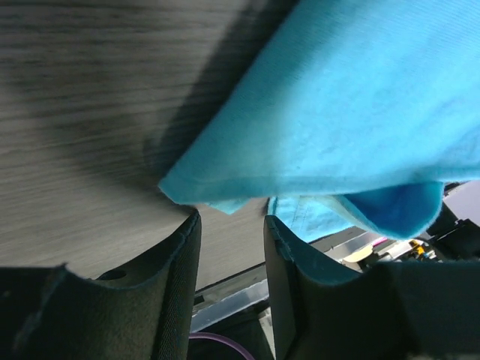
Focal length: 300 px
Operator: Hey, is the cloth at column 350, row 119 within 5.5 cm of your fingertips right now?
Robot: No
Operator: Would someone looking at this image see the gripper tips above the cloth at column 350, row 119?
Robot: No
